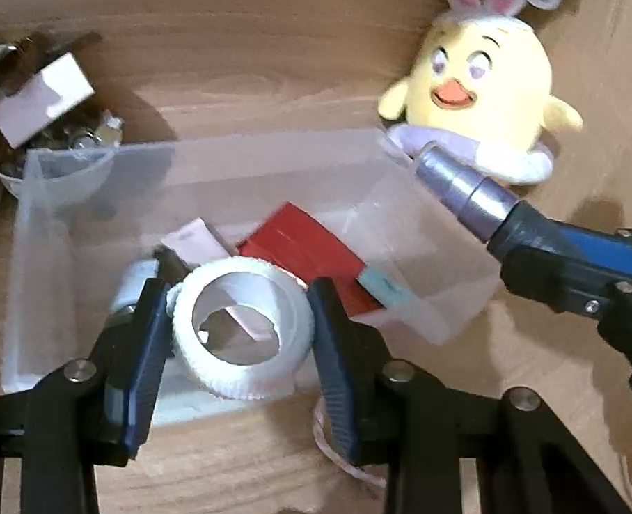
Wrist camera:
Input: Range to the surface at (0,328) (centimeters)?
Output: I'd estimate 20.9 cm.
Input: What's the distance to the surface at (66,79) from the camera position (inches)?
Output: About 9.0 in from the camera.
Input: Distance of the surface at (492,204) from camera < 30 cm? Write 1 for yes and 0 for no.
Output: 1
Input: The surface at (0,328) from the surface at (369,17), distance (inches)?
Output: Straight line: 16.3 in.
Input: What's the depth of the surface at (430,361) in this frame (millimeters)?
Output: It's 272 mm away.
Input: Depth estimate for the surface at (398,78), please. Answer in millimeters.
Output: The surface at (398,78) sits about 443 mm away.
